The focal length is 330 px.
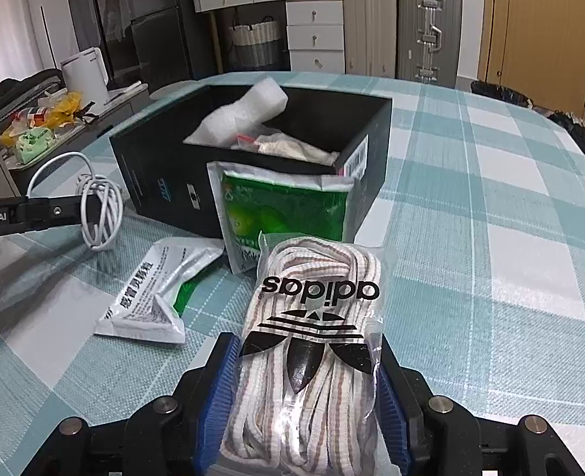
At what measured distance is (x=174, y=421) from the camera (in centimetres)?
6.8

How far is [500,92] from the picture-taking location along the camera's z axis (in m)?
1.04

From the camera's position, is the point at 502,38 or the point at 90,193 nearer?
the point at 90,193

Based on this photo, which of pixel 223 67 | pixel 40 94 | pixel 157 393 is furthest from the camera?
pixel 223 67

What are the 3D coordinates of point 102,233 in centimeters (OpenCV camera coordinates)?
(-12.2, -0.5, 18.8)

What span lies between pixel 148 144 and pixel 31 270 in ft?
0.55

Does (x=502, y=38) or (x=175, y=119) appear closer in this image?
(x=175, y=119)

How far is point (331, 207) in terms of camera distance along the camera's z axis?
15.3 cm

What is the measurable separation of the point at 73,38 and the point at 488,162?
340.5 cm

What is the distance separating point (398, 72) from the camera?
1.67m

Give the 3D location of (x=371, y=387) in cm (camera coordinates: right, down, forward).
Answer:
(2.4, 4.6, 9.3)

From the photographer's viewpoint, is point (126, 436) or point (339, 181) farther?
point (339, 181)

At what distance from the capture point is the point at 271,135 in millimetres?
235

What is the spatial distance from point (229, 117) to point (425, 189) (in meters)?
0.16

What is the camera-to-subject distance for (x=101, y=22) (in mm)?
2021

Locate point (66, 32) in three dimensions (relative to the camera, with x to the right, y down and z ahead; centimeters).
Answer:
(-212.3, -197.8, 211.6)

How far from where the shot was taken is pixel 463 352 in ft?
0.48

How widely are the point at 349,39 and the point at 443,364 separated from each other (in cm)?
192.3

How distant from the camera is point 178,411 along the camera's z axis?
0.07m

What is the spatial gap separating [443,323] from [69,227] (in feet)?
1.01

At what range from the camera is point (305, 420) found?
8.7 cm

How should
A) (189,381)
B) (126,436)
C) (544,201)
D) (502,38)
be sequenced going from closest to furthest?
1. (126,436)
2. (189,381)
3. (544,201)
4. (502,38)

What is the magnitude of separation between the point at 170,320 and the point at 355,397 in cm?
10.4
